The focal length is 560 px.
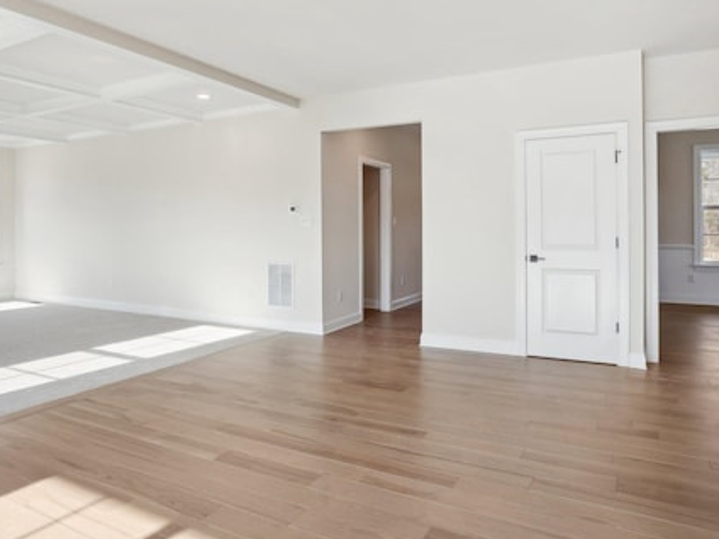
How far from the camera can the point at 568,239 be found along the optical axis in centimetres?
495

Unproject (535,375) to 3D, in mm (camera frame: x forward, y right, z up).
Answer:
(4508, 1353, -817)

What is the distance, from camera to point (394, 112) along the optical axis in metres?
5.52

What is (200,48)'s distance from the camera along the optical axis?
13.9 ft

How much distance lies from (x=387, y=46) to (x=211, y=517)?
3.54 meters

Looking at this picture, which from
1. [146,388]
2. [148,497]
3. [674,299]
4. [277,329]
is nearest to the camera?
[148,497]

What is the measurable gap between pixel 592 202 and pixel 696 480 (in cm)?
266

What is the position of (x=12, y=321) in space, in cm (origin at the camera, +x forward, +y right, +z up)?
(661, -431, -64)

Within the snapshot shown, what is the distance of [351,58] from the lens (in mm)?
4587

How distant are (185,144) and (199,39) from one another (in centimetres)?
297

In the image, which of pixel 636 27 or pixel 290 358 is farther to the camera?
pixel 290 358

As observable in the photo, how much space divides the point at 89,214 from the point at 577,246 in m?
6.52

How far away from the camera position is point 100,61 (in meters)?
4.49

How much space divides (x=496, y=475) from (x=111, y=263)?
6521 mm

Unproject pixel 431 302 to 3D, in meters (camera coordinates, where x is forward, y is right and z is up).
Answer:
(5.50, 0.69, -0.31)

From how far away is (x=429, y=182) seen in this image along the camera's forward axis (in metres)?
5.42

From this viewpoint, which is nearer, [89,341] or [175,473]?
[175,473]

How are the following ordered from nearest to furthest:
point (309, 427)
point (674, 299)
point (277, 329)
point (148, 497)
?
point (148, 497) → point (309, 427) → point (277, 329) → point (674, 299)

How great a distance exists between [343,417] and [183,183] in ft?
14.8

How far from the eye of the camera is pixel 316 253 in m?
6.08

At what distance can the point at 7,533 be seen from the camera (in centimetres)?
209

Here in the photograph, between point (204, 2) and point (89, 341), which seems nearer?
point (204, 2)

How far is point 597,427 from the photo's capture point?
3379 millimetres
